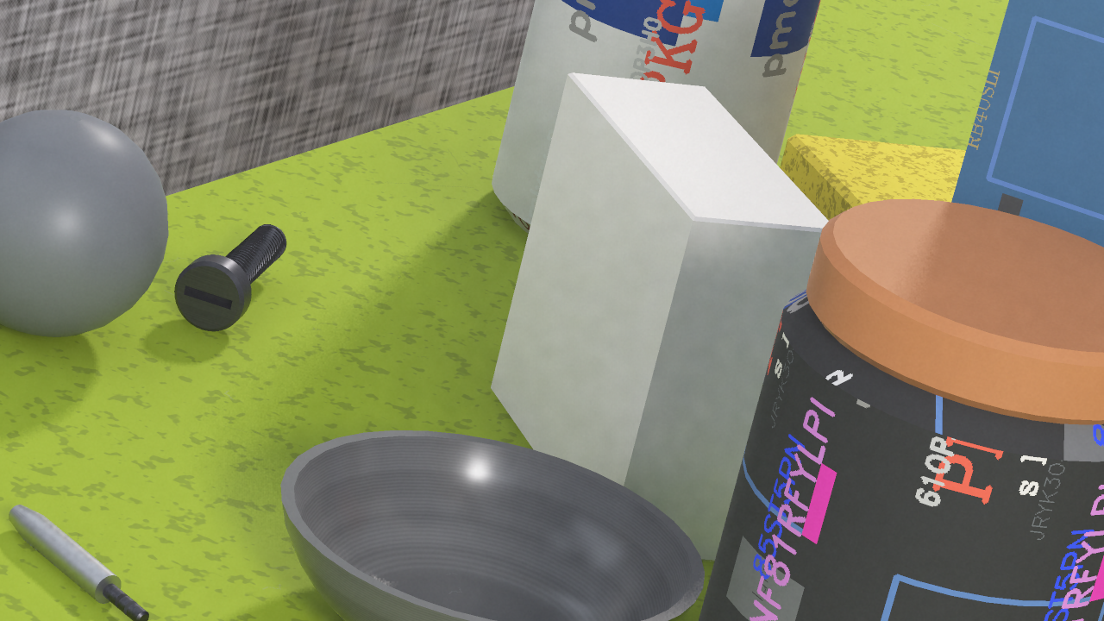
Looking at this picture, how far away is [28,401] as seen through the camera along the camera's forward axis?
1.00 metres

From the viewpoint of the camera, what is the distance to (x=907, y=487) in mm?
765

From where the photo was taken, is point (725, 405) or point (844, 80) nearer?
point (725, 405)

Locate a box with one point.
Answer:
(653, 294)

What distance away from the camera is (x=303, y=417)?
3.360 feet

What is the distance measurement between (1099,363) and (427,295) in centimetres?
38.2

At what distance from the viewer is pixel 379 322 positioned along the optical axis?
1092 mm

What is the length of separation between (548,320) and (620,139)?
0.191 feet

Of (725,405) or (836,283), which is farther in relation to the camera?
(725,405)

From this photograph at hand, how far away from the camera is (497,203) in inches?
47.03

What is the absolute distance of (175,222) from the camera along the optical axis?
1123 mm

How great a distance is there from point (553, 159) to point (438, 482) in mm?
112

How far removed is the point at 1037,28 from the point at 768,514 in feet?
0.38

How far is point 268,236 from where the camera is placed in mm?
1091

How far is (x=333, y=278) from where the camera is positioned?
3.652 feet

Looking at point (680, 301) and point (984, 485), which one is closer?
point (984, 485)

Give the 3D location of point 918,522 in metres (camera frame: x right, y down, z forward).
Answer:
(0.068, 0.039, 0.767)

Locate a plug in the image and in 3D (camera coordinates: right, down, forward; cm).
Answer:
(73, 561), at (-10.6, 5.5, 91.1)

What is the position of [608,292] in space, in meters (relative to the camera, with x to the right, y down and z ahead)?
(0.014, -0.004, 1.000)
